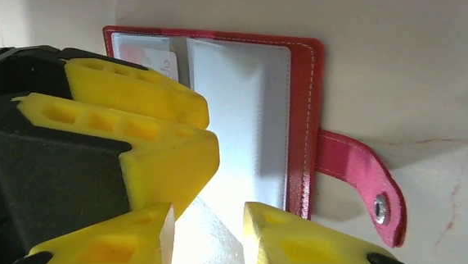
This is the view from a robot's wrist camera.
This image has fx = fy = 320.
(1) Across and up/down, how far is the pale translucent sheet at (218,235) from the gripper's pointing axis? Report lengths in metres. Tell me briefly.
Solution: Move 0.007 metres to the right and 0.105 metres down.
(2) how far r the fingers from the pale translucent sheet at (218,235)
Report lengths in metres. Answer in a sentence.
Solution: The separation between the fingertips and the pale translucent sheet at (218,235) measures 0.135 metres.
